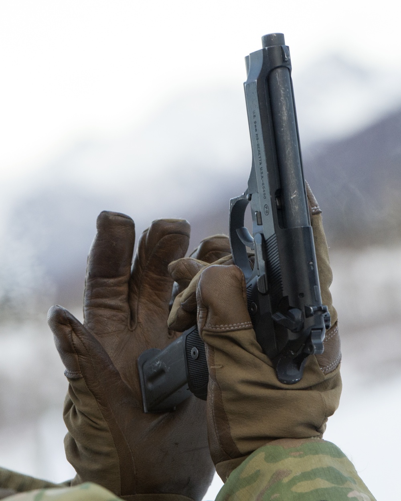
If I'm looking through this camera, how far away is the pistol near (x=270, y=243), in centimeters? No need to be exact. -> around 45 centimeters
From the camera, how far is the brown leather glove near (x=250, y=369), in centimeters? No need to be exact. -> around 44 centimeters
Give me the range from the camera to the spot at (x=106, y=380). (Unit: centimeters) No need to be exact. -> around 53 centimeters
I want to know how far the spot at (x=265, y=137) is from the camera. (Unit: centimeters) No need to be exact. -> around 45 centimeters
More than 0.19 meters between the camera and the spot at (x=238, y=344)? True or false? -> true
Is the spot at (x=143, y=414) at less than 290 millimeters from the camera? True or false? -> false
